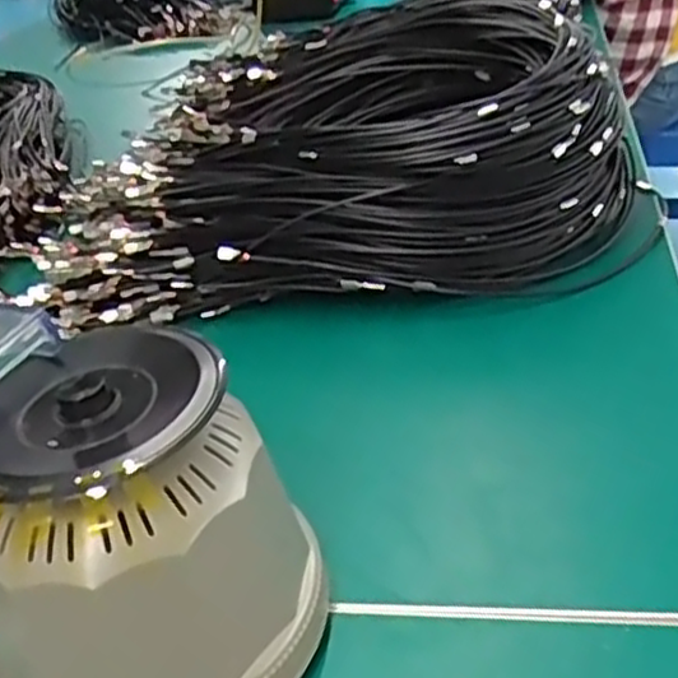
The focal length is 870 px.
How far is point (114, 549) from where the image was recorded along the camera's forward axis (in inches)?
13.39

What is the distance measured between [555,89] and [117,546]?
0.483 m

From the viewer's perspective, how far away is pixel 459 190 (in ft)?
2.142

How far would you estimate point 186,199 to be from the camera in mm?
727

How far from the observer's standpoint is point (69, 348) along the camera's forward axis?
41.1 centimetres

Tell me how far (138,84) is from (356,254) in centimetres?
86.4

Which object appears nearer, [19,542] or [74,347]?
[19,542]

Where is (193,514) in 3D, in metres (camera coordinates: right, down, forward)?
(-0.058, 0.069, 0.352)

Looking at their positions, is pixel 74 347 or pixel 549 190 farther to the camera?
pixel 549 190

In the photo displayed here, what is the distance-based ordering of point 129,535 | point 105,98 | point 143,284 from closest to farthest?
point 129,535, point 143,284, point 105,98

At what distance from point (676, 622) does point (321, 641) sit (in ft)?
0.541

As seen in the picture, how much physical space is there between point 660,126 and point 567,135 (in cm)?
112.6

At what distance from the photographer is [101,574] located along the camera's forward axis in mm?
338

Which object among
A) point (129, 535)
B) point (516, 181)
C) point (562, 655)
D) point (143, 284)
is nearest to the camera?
point (129, 535)

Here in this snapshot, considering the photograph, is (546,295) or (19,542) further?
(546,295)

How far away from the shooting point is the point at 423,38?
84.6cm

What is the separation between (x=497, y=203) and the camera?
2.160 ft

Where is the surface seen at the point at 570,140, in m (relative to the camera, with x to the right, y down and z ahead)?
(0.180, -0.154, 0.669)

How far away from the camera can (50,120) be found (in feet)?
3.509

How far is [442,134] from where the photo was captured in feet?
2.131

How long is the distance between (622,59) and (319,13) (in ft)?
1.841

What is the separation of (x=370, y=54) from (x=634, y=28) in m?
0.887

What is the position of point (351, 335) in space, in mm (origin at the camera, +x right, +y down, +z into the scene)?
(9, -3, 642)
